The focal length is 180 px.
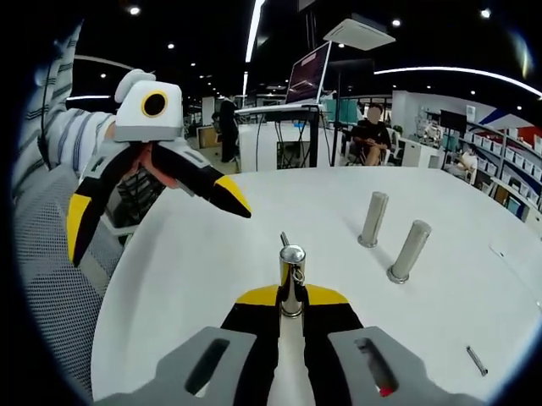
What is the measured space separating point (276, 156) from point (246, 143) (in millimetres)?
362

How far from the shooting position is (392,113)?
4.288 meters

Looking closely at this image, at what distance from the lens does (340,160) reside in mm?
2175

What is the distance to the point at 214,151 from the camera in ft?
13.890

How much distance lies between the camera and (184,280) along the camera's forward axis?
0.482 ft

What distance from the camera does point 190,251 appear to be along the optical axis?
0.186 m

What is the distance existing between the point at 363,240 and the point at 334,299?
0.430 feet

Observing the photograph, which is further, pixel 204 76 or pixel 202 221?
pixel 204 76

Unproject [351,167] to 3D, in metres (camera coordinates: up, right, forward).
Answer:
(0.119, 0.204, 0.502)

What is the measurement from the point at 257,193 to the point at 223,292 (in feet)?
0.699

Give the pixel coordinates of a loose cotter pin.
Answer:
(476, 361)

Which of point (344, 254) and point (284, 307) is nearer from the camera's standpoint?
point (284, 307)

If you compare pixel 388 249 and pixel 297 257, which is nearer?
pixel 297 257

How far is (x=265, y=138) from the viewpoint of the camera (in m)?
1.746

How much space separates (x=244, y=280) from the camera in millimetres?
155

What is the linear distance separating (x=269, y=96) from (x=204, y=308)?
568.5 cm

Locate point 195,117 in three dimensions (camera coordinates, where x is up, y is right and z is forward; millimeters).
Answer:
(2719, -2619, 4439)

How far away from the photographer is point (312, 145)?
712 mm
